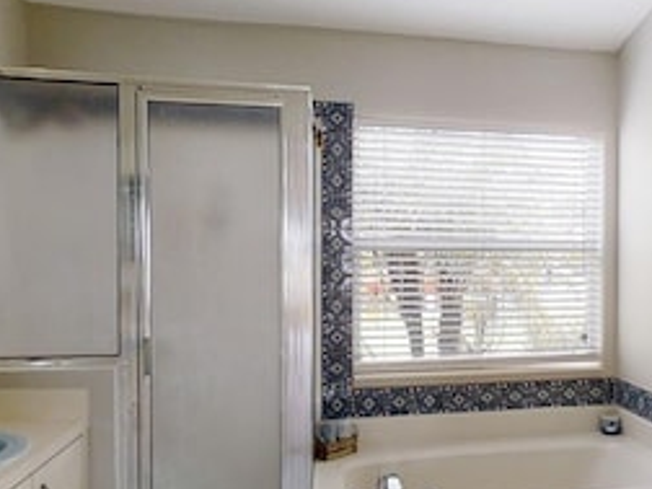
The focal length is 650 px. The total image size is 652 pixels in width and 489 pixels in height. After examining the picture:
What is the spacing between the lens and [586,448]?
9.58 feet

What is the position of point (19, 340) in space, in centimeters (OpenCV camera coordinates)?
(-93, 31, 233)

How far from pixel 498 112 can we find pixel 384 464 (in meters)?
1.76

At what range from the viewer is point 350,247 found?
10.2 feet

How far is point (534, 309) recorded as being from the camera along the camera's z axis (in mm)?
3160

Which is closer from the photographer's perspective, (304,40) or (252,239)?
(252,239)

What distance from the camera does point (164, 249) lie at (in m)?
2.35

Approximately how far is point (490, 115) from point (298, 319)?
149 centimetres

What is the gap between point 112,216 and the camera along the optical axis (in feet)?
7.62

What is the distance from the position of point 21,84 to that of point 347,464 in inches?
74.7

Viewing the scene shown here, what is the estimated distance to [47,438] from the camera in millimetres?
2114

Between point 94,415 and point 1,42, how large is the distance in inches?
59.6

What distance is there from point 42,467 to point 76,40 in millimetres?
1862

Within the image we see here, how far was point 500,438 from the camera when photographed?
3.07 metres

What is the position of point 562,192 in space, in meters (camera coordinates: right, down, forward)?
(1.23, -0.27, 3.17)

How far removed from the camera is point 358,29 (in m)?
3.09

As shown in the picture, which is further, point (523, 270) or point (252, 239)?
point (523, 270)

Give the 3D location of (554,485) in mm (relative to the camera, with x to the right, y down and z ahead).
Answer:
(1110, 1160, 2928)

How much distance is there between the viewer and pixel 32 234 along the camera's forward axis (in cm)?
233

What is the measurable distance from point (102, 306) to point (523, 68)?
217cm
